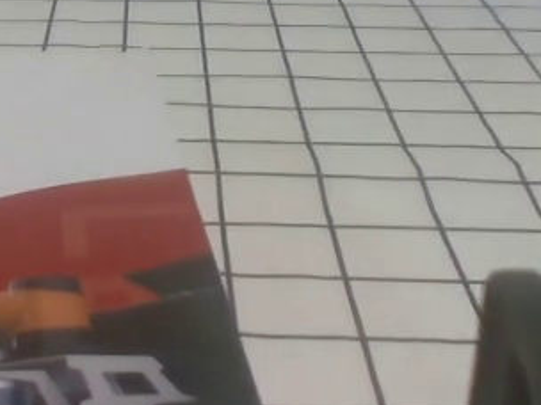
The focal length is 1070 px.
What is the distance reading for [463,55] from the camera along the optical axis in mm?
614

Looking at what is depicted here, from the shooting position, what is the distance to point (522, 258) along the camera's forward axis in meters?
0.442

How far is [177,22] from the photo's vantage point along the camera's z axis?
63.5 cm

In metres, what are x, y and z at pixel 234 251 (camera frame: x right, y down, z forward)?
(-0.014, 0.020, 0.430)

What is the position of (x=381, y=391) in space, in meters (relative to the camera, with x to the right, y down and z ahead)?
(0.036, 0.063, 0.369)

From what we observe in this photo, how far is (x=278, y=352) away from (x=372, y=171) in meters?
0.138

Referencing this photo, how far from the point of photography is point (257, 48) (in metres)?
0.607

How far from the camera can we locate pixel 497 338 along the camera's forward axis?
11.5 cm

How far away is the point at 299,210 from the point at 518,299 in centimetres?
35.0

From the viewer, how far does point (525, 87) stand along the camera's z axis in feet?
1.914

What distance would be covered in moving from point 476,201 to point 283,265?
0.334 feet

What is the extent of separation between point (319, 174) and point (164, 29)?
0.182 meters

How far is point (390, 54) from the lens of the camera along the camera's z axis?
610 millimetres

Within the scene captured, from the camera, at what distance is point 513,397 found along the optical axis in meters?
0.109

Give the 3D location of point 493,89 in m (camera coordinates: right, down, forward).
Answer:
(0.115, -0.060, 0.579)

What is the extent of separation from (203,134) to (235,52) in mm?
102

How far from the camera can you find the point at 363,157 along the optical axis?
50.5cm

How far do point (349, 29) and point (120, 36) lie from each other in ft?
0.445
